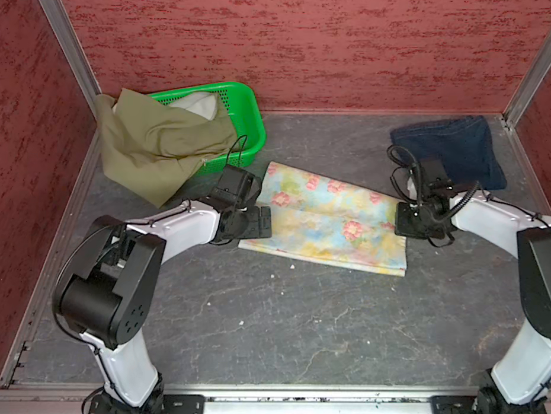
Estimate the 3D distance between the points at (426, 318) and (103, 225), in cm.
66.8
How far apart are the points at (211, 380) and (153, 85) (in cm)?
77.1
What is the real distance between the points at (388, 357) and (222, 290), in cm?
35.7
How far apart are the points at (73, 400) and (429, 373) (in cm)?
65.9
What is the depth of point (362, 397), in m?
0.79
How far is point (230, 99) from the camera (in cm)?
119.7
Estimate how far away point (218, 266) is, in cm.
93.9
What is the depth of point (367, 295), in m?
0.91
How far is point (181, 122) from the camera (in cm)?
116.3
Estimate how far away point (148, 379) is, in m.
0.64
